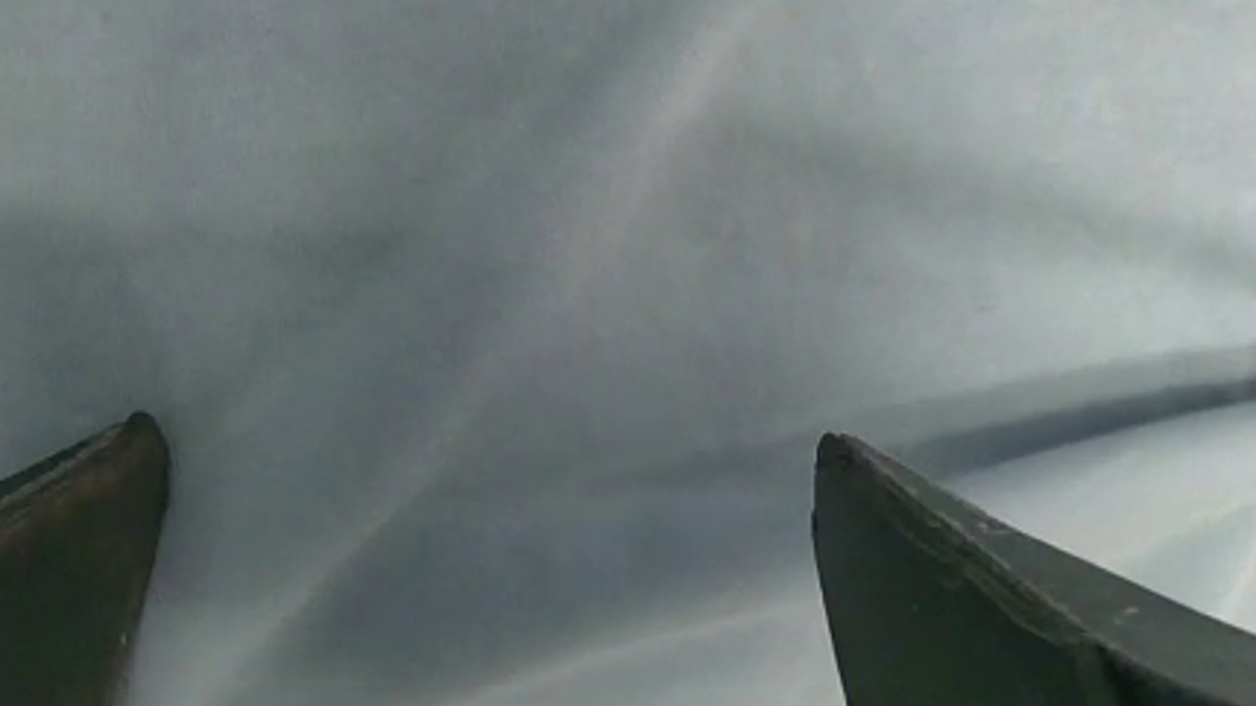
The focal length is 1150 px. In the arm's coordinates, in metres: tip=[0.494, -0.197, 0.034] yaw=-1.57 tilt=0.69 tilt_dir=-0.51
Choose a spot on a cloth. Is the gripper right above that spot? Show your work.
Cloth: pixel (519, 68)
Spot straight below the gripper: (440, 408)
Error right in the image ≈ 0.011 m
Error up in the image ≈ 0.048 m
Image right, in the arm's axes = (cos(yaw), sin(yaw)) = (cos(-1.57), sin(-1.57)) = (0.001, -1.000)
Image up, in the arm's axes = (-sin(yaw), cos(yaw)) = (1.000, 0.001)
Move = error right * image right + error up * image up = 0.011 * (0.001, -1.000) + 0.048 * (1.000, 0.001) = (0.048, -0.011) m
New position = tip + move = (0.494, -0.197) + (0.048, -0.011) = (0.542, -0.208) m
Distance to move = sqrt(0.048^2 + (-0.011)^2) = 0.049 m
Lined up (within 0.02 m)? 0.049 >= 0.02, so no
